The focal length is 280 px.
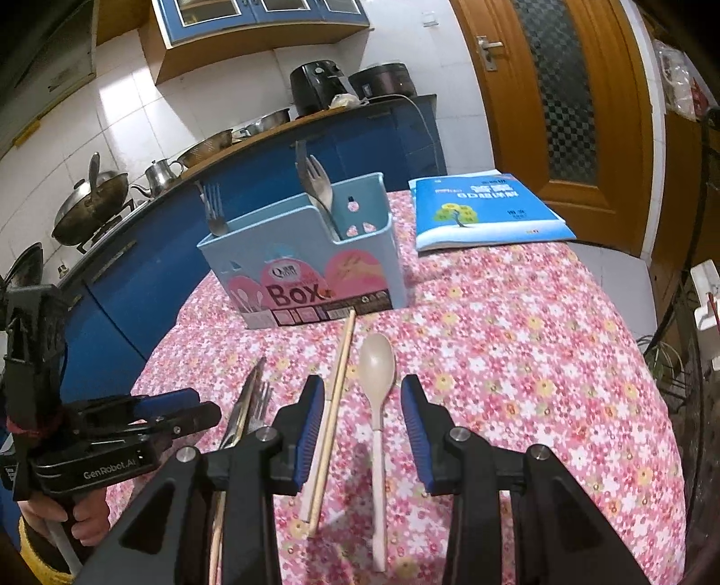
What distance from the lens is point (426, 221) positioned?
0.33 metres

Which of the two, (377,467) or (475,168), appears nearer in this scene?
(377,467)

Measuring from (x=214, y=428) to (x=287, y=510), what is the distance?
107 mm

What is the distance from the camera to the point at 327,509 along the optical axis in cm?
13.5

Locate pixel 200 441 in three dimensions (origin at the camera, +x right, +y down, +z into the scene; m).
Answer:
(-0.141, 0.113, 0.195)

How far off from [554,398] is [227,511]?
0.583 ft

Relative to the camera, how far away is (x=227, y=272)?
0.830 feet

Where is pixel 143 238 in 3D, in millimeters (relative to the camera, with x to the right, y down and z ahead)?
(-512, -177, 486)

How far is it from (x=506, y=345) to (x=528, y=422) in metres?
0.06

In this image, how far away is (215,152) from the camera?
690 millimetres

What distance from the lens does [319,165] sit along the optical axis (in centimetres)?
23.0

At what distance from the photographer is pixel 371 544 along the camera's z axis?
0.367 ft

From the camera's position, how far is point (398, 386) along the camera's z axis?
0.19 m

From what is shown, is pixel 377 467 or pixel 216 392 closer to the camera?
pixel 377 467

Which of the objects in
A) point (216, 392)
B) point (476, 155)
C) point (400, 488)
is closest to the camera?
point (400, 488)

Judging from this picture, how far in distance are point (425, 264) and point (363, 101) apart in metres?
0.92

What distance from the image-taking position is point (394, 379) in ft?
0.63

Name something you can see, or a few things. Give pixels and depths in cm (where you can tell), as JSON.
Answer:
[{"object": "blue book", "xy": [486, 211], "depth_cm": 32.6}, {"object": "beige spoon", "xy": [378, 383], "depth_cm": 19.3}, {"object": "wooden door", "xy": [562, 104]}]
